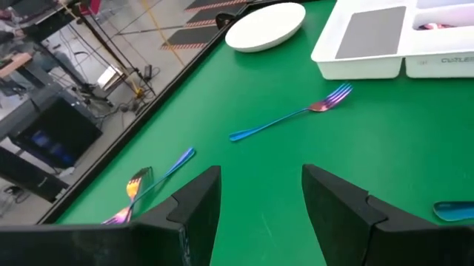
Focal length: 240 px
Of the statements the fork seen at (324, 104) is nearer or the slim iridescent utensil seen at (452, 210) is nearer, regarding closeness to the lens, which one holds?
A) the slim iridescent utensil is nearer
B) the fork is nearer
A
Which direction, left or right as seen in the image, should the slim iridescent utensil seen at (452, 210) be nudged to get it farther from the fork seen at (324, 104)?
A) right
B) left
A
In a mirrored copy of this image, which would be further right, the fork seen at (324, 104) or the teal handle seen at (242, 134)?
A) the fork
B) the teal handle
B
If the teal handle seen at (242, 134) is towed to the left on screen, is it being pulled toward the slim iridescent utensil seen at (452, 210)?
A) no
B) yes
A
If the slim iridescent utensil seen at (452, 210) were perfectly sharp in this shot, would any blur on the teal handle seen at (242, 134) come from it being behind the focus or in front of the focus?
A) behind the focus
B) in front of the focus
A
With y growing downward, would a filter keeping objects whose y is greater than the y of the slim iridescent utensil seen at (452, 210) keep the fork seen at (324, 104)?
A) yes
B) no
B
